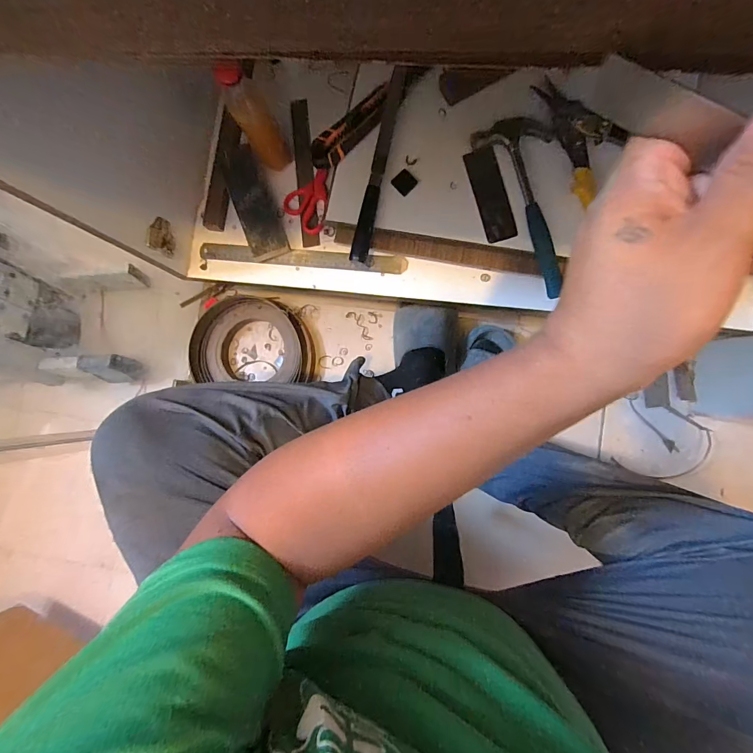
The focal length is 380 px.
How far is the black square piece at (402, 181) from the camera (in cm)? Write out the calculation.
Edge pixels: (396, 190), (413, 174)
Physical size: about 3.3 cm
Size in pixels = sqrt((413 - 396)^2 + (190 - 174)^2) = 23 px
Distance = focal length * physical size / size in pixels = 380 * 3.3 / 23 = 54.5 cm
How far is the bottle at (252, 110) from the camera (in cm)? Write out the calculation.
Edge pixels: (218, 62), (285, 167)
Physical size: about 17.2 cm
Size in pixels = sqrt((285 - 218)^2 + (167 - 62)^2) = 125 px
Distance = focal length * physical size / size in pixels = 380 * 17.2 / 125 = 52.3 cm
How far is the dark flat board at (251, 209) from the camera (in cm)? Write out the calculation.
Edge pixels: (233, 148), (275, 257)
Physical size: about 18.6 cm
Size in pixels = sqrt((275 - 233)^2 + (257 - 148)^2) = 117 px
Distance = focal length * physical size / size in pixels = 380 * 18.6 / 117 = 60.4 cm
